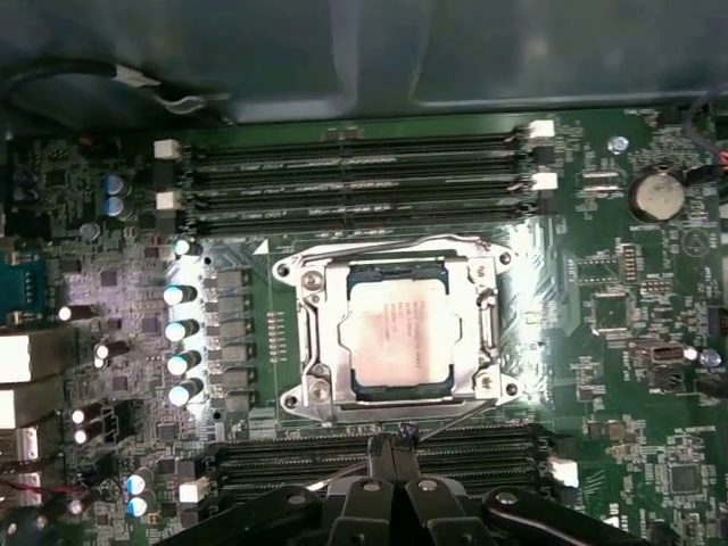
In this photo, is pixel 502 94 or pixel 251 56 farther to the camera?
pixel 502 94

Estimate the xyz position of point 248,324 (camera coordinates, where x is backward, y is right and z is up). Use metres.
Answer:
(-0.192, -0.048, -0.019)

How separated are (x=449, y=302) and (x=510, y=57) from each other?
93mm

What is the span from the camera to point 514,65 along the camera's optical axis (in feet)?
0.512

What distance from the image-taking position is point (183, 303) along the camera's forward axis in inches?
7.58

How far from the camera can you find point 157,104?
0.171 meters

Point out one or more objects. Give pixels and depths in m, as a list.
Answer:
- square socket (313, 342): 0.189 m
- green motherboard (637, 342): 0.195 m
- cpu (393, 337): 0.186 m

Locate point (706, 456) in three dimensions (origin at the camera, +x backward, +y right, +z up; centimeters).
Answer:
(-19.7, 15.2, -7.8)

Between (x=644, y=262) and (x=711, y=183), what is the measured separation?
4.6 centimetres

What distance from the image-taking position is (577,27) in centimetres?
13.3

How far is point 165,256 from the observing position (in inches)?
7.52

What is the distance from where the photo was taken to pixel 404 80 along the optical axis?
0.539ft

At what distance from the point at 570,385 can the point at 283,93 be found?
171 mm

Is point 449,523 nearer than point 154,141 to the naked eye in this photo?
Yes

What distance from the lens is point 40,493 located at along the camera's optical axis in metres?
0.178

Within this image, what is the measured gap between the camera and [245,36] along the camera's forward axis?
0.132 meters

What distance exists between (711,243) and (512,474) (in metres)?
0.134
